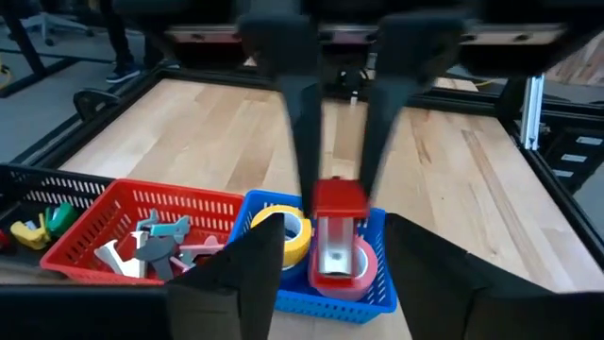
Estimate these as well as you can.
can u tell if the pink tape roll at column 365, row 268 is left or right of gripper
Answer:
Right
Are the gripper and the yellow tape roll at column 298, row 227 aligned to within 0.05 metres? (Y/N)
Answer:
N
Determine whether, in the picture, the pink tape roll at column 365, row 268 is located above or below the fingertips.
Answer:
Below
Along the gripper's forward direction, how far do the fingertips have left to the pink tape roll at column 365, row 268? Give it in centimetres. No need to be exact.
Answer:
Roughly 14 centimetres
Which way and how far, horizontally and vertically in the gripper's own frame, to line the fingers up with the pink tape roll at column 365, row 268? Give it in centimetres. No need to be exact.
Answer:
Right: 4 centimetres and down: 12 centimetres
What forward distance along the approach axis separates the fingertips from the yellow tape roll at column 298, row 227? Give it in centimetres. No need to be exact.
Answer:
Roughly 18 centimetres
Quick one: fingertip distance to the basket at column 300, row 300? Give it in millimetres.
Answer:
Roughly 174 millimetres
